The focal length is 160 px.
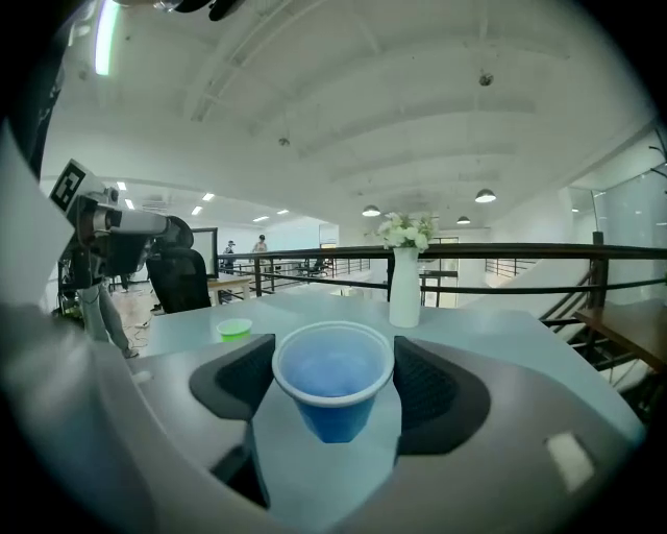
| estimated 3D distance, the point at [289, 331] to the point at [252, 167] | 364cm |
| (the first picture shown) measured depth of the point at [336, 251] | 104cm |
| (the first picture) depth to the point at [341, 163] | 404cm |
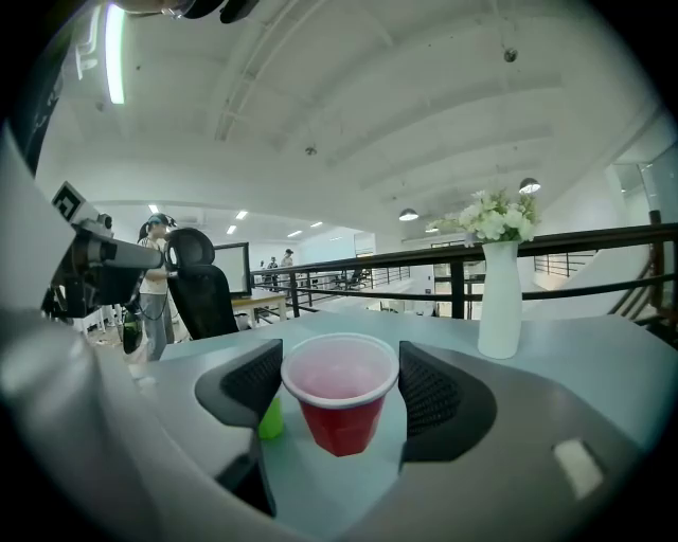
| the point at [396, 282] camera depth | 650cm |
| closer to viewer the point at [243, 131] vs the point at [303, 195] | the point at [243, 131] |
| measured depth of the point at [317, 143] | 289cm |
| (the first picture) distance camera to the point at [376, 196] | 577cm |
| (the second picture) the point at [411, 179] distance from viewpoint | 426cm |
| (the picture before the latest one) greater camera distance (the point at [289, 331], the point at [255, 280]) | the point at [255, 280] |
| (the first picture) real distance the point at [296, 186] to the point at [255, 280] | 329cm |
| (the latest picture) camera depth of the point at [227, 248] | 120cm |
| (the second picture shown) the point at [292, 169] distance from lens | 318cm |
